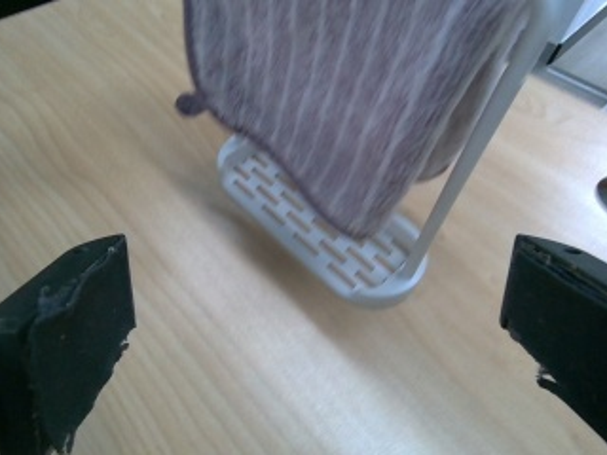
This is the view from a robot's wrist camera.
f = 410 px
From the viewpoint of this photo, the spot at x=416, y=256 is 9.0 inches away.
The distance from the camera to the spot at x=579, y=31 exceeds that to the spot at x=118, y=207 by 49.0 inches.
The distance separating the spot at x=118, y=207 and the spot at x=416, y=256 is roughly 8.0 inches.
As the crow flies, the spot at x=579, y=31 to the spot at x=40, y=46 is 69.7 inches.
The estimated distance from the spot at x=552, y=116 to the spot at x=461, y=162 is 10.1 inches.
